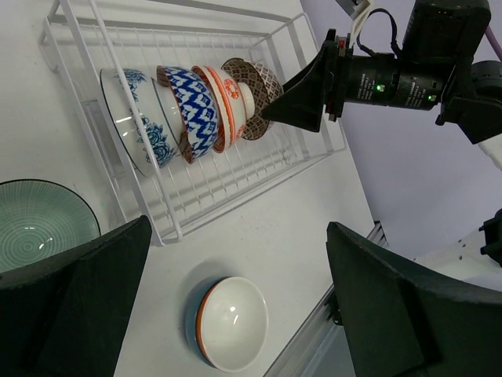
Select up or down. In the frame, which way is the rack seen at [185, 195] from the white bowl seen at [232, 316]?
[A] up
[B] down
[A]

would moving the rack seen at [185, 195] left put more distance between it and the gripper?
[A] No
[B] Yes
[B]

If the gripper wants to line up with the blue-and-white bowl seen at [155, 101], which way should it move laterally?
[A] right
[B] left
[B]

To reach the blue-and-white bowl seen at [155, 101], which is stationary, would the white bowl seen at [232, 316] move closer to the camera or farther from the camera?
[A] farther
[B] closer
[B]

